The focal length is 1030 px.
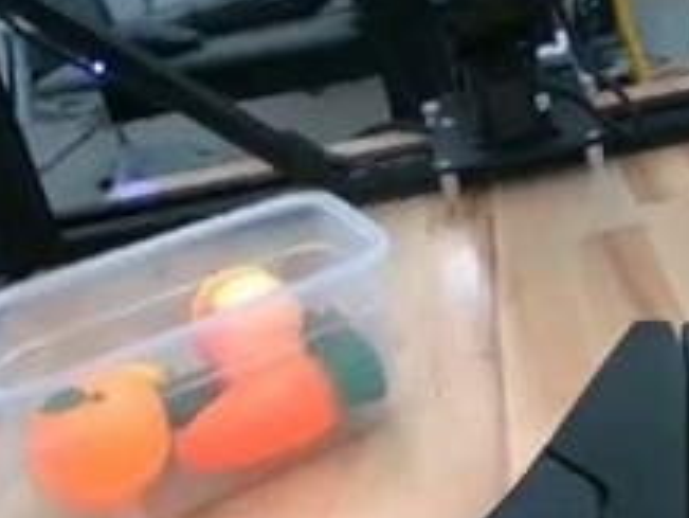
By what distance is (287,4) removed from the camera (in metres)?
1.236

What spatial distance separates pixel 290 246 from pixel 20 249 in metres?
0.340

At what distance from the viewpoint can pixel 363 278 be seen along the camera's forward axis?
1.449 feet

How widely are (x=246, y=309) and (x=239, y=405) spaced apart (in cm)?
4.3

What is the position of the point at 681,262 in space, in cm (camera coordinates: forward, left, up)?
(55.4, -18.8, -0.3)

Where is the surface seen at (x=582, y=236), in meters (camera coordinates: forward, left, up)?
(0.623, -0.147, 0.013)

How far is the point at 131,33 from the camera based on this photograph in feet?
4.015

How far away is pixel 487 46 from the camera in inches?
28.46

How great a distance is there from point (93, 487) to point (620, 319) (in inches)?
9.92

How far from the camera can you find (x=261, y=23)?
4.059 feet

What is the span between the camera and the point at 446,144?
77.5 cm

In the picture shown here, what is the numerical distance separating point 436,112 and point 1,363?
1.479 ft

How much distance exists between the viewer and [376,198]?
2.546 feet

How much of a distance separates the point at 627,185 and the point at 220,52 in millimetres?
604

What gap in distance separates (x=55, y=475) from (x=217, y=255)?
14.1 centimetres

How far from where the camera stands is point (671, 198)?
2.097 feet

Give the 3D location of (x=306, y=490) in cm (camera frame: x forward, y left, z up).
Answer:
(45.4, 1.3, -9.7)

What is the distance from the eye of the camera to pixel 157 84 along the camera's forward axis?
2.499 feet
